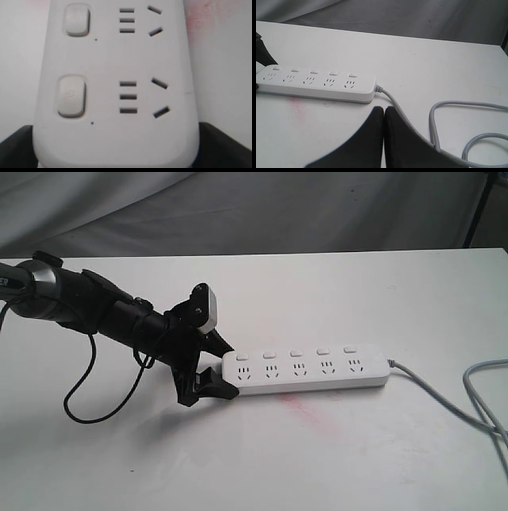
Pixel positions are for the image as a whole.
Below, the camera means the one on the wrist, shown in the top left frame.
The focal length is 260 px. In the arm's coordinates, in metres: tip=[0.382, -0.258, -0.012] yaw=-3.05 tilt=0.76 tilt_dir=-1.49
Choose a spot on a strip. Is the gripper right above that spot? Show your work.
Strip: at (114, 74)
Going straight down, the gripper lands at: (116, 154)
Offset right in the image ≈ -0.001 m
Offset up in the image ≈ 0.030 m
Image right, in the arm's axes = (cos(yaw), sin(yaw)) = (cos(-3.05), sin(-3.05)) = (-0.996, -0.091)
Image up, in the arm's axes = (-sin(yaw), cos(yaw)) = (0.091, -0.996)
Move = offset right * image right + offset up * image up = -0.001 * (-0.996, -0.091) + 0.030 * (0.091, -0.996) = (0.004, -0.030) m
Goal = tip + move = (0.382, -0.258) + (0.004, -0.030) = (0.386, -0.288) m
Length of the move = sqrt(0.004^2 + (-0.030)^2) = 0.030 m
Lined up (within 0.02 m)? 0.030 >= 0.02, so no
